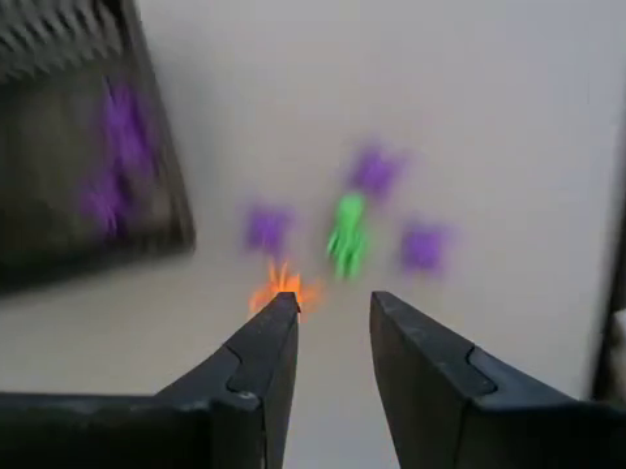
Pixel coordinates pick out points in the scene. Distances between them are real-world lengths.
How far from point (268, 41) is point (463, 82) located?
9.4 centimetres

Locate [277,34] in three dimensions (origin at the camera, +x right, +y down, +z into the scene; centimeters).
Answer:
(-1.7, -9.4, 19.7)

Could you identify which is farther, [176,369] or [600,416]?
[176,369]

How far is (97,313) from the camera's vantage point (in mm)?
201

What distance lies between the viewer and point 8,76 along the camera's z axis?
182 millimetres

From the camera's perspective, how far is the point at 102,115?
19.1cm

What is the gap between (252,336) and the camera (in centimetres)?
7.7

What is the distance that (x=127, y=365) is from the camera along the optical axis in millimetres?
203

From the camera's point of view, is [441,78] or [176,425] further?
[441,78]

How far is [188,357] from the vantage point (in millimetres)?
204

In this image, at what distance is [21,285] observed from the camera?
6.99 inches

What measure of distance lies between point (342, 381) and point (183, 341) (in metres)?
0.08

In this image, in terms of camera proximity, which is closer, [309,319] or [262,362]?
[262,362]

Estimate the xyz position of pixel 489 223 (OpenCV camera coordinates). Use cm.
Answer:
(8.4, -0.5, 20.9)

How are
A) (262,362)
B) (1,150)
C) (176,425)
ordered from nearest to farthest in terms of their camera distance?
1. (176,425)
2. (262,362)
3. (1,150)

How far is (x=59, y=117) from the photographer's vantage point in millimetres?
190

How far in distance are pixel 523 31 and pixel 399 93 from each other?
6.3cm

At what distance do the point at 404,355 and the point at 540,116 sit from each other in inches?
6.95

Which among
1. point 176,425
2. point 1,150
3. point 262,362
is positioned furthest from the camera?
point 1,150

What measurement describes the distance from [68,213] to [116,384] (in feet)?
0.29

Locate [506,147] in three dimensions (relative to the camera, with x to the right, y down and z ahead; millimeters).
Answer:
(91, -41, 207)

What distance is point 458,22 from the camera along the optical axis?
201 millimetres

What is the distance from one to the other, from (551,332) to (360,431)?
0.345 feet
